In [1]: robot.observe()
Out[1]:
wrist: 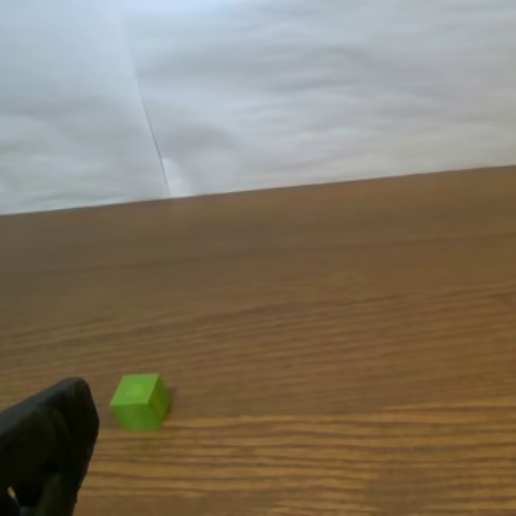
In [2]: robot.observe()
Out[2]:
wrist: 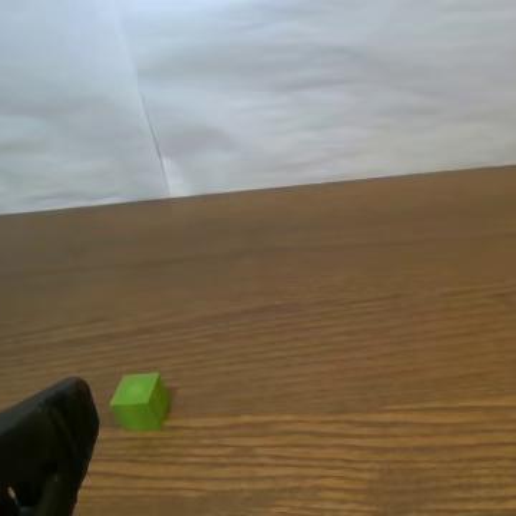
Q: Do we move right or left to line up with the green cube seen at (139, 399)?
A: It's left for the green cube seen at (139, 399).
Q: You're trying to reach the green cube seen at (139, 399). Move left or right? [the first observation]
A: left
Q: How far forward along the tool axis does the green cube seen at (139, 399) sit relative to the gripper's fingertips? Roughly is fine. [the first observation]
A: Around 159 mm to go.
